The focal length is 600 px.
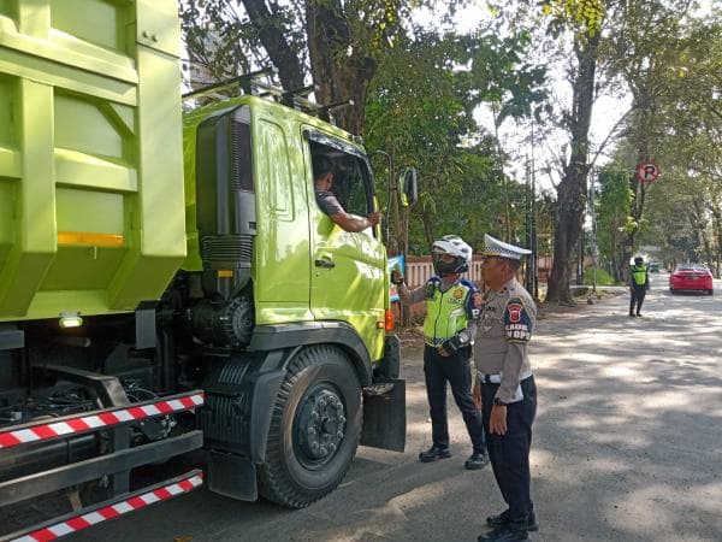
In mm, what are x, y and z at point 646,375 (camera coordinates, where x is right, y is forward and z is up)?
(3717, 7762, -1354)

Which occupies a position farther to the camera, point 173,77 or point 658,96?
point 658,96

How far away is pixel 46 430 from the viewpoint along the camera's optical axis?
8.00 ft

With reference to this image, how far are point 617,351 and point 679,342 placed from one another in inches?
69.9

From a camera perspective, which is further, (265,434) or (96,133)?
(265,434)

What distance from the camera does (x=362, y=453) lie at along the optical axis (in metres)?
4.88

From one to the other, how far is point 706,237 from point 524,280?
55.7 metres

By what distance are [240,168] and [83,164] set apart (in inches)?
42.0

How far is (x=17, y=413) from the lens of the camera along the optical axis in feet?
9.20

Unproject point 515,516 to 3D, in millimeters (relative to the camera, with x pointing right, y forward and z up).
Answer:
(846, 3266, -1340)

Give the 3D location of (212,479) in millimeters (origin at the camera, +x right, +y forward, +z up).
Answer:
(-868, 3486, -1220)

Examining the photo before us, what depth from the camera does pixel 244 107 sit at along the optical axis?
3.56 m

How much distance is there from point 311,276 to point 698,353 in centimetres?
802

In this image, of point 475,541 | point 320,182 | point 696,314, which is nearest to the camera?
point 475,541

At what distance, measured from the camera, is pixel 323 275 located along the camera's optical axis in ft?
12.9

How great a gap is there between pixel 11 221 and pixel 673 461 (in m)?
4.70

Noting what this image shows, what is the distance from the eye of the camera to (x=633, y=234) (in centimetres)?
2742

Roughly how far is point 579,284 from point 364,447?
22630mm

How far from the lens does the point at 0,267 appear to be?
7.63 ft

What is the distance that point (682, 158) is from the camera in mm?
24516

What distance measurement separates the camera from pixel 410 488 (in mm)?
4090

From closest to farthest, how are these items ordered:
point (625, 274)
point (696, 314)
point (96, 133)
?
point (96, 133) < point (696, 314) < point (625, 274)

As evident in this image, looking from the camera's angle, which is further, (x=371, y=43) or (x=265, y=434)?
(x=371, y=43)
